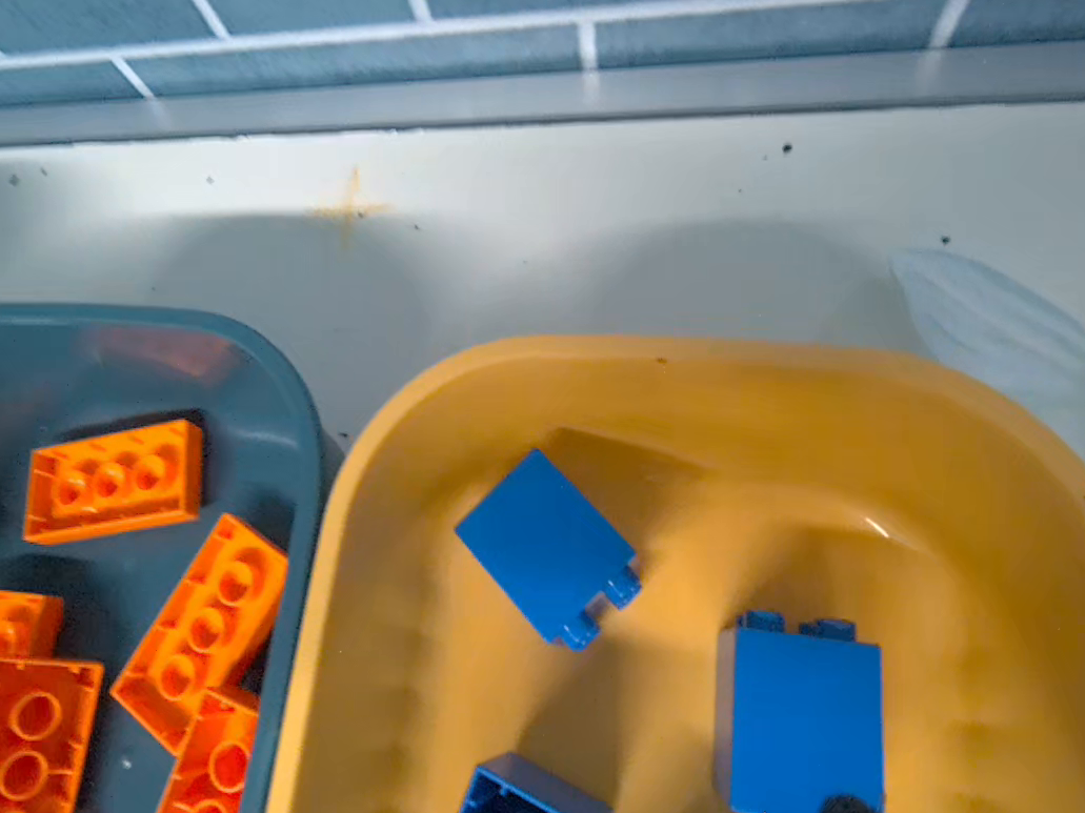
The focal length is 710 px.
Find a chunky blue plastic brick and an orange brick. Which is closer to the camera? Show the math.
Chunky blue plastic brick: pixel (539, 534), depth ~ 19.0 cm
Orange brick: pixel (118, 482), depth ~ 25.8 cm
Comparison: 19.0 < 25.8
Closer to the camera: chunky blue plastic brick
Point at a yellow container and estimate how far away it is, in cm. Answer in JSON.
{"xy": [812, 482], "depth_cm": 19.8}
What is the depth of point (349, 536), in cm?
17.3
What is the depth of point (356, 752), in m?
0.182
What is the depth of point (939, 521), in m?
0.182
